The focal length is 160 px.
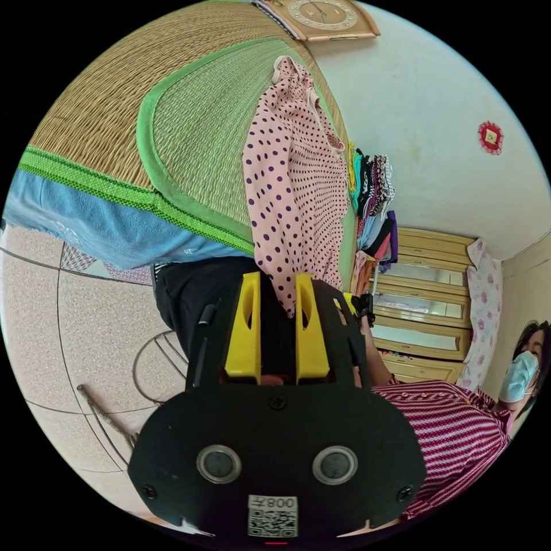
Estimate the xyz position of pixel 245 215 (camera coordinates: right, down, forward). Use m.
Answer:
(-0.043, -0.084, 0.193)

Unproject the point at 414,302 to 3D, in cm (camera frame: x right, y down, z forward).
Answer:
(173.7, 26.9, 163.4)

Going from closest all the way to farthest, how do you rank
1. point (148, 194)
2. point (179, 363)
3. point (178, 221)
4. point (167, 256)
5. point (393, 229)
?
point (148, 194), point (178, 221), point (167, 256), point (179, 363), point (393, 229)

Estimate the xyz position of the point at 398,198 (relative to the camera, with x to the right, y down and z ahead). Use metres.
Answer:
(1.285, -0.891, 1.325)

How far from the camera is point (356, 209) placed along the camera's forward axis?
42.20 inches

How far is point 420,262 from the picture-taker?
159.9cm

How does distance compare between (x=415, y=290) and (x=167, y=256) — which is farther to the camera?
(x=415, y=290)

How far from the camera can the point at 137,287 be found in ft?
1.726

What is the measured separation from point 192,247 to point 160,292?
0.189 meters

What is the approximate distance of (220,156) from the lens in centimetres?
14.6

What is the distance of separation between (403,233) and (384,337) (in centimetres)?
141.7

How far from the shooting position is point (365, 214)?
1.068 meters

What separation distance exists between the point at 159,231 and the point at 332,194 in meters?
0.573

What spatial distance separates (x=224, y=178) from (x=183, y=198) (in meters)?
0.058

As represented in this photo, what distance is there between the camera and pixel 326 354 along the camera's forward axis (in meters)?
0.068

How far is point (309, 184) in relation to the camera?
1.164 feet

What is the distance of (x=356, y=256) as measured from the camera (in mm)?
1470

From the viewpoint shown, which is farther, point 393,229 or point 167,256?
point 393,229

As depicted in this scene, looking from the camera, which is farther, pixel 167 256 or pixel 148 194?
pixel 167 256

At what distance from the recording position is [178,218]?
12.4 centimetres

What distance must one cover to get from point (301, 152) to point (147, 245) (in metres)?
0.343

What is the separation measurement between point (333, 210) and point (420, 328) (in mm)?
2074

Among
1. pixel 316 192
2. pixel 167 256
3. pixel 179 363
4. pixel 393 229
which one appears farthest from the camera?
pixel 393 229
